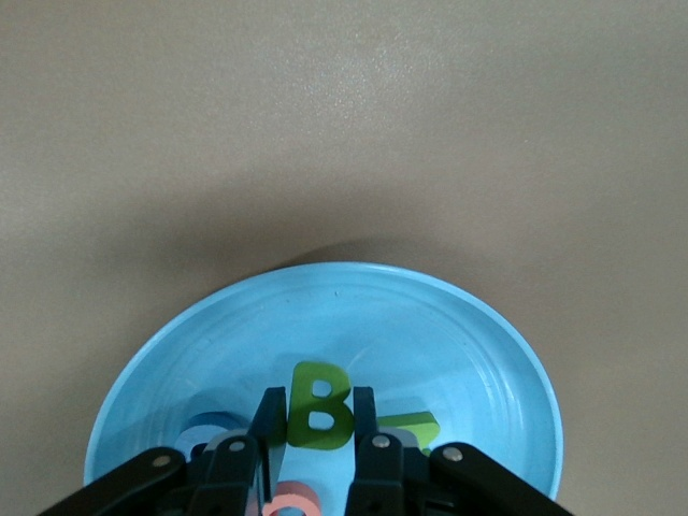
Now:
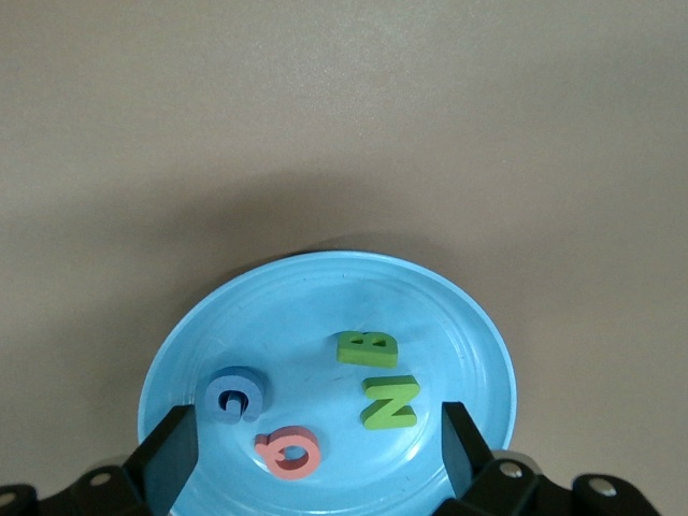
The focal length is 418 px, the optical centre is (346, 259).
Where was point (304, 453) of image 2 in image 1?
[301, 514]
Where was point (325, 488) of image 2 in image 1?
out of view
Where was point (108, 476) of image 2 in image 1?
on the gripper
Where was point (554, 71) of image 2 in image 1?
[581, 25]
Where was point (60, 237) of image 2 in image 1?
out of view
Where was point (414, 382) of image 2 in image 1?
[432, 420]
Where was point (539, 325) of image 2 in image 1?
[581, 340]
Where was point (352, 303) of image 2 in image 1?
[349, 327]
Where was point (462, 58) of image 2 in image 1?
[466, 15]
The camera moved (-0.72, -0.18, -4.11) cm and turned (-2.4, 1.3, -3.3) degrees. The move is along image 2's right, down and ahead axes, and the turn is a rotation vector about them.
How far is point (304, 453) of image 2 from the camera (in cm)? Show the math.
In image 1: (301, 514)
Lens distortion: small
With the camera's turn undone = (301, 514) rotated by (2.4, -1.3, 3.3) degrees = (279, 488)
Disparity in y = 488 - 453 = 35 px
Pixels from centre = 488 - 259 = 229 px
Depth = (focal length * move down - pixels from centre * move ahead) / disparity = (418 * (-0.18) - 229 * (-4.11)) / 35 = (-75.24 - (-941.19)) / 35 = 865.95 / 35 = 24.7 cm
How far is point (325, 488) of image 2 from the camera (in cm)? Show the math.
In image 1: out of view, so can't triangulate
Depth ~ 25.3 cm
